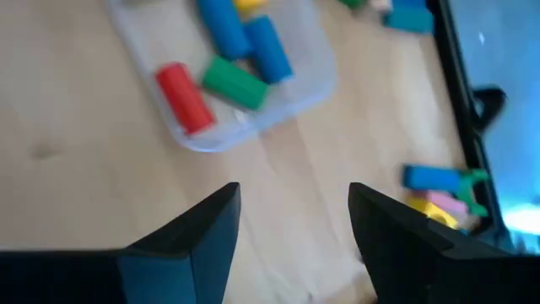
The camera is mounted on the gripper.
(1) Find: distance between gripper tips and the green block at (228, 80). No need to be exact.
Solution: 170 mm
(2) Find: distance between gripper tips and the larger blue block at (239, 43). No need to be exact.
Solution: 190 mm
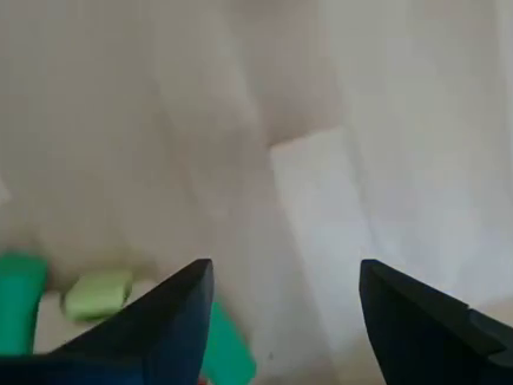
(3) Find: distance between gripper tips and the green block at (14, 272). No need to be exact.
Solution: 165 mm
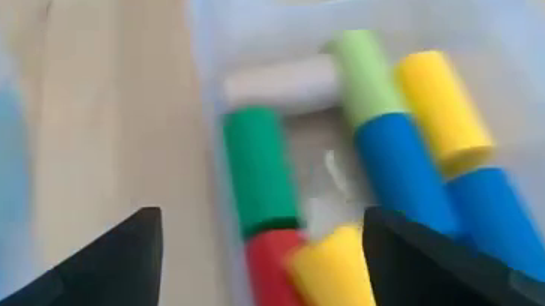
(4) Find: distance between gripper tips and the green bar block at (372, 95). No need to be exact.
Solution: 156 mm
